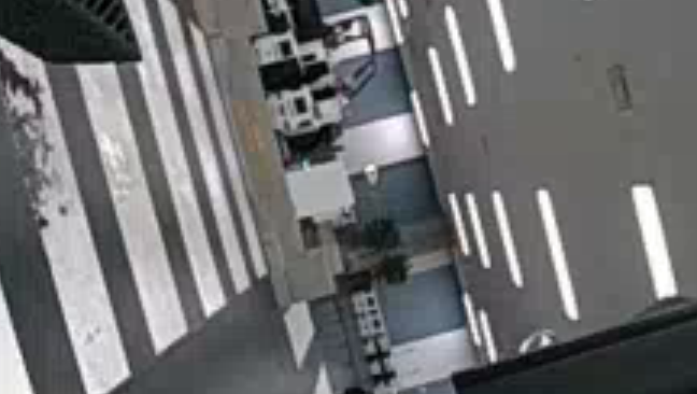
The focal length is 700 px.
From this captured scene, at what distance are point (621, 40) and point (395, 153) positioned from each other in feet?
34.312

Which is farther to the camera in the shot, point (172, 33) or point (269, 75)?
point (269, 75)

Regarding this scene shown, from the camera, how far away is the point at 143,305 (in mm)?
3122

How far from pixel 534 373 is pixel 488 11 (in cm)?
582.9

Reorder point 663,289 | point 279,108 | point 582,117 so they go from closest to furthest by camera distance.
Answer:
point 663,289, point 582,117, point 279,108

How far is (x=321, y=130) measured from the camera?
10416 millimetres

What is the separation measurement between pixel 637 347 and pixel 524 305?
735.2 centimetres

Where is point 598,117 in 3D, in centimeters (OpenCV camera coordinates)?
(167.3, -52.7, 461.7)

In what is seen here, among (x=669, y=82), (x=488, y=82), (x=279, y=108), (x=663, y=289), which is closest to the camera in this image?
(x=669, y=82)

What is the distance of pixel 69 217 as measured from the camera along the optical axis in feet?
8.628

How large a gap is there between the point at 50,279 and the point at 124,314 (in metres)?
0.569

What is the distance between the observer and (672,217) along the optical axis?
3821 mm

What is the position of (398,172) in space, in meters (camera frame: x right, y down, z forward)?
(1.062, -0.492, 14.619)

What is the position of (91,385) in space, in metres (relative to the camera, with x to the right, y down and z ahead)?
(-0.879, 0.652, 2.429)

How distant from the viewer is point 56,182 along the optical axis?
2610mm

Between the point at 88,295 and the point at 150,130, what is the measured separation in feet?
5.061

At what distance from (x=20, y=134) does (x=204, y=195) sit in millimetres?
2378

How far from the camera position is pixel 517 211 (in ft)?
25.510

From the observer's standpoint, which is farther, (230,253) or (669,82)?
(230,253)

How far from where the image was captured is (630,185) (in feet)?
14.197

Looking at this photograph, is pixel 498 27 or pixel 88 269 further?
pixel 498 27

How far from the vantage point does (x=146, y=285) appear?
3253 millimetres

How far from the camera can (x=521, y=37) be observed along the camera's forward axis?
19.695ft
